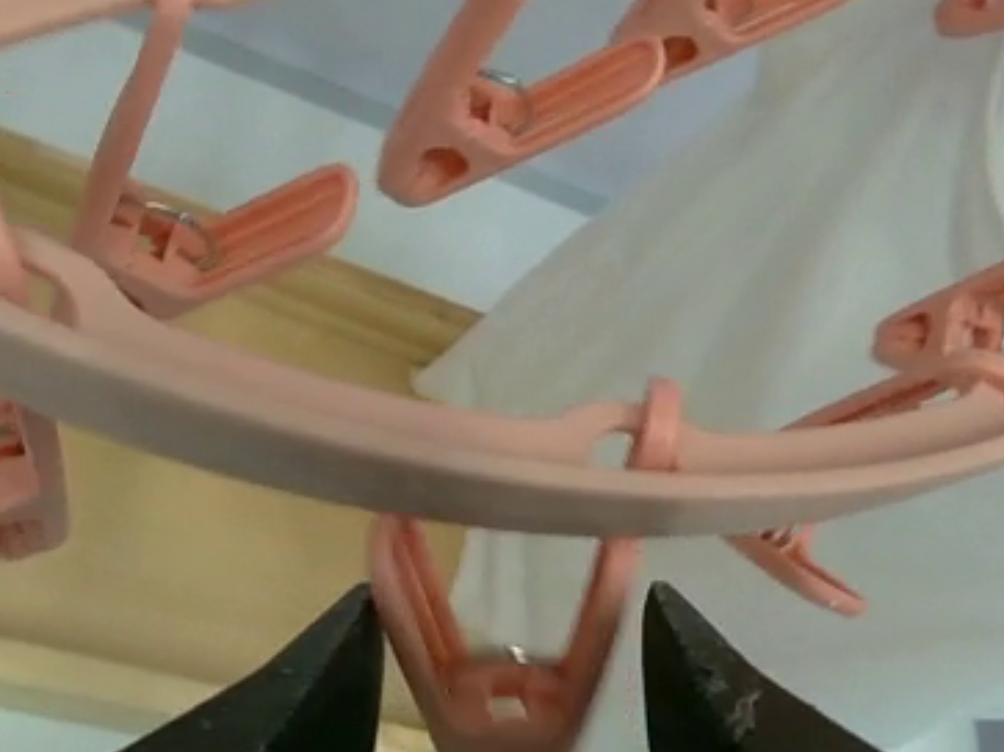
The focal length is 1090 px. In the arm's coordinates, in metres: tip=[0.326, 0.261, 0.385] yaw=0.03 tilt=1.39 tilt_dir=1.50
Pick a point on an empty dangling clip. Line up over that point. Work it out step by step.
Empty dangling clip: at (504, 736)
Going straight down, the gripper lands at: (509, 601)
Gap right in the image ≈ -0.006 m
Gap up in the image ≈ -0.021 m
Image right, in the arm's axes = (cos(yaw), sin(yaw)) = (cos(0.03), sin(0.03)) = (1.000, 0.030)
Image up, in the arm's axes = (-sin(yaw), cos(yaw)) = (-0.030, 1.000)
Move = gap right × image right + gap up × image up = -0.006 × (1.000, 0.030) + (-0.021) × (-0.030, 1.000) = (-0.005, -0.021) m
Goal = tip + move = (0.326, 0.261) + (-0.005, -0.021) = (0.321, 0.240) m
Length of the move = √((-0.005)² + (-0.021)²) = 0.022 m
Lined up before the move (within 0.02 m)? 0.022 ≥ 0.02, so no
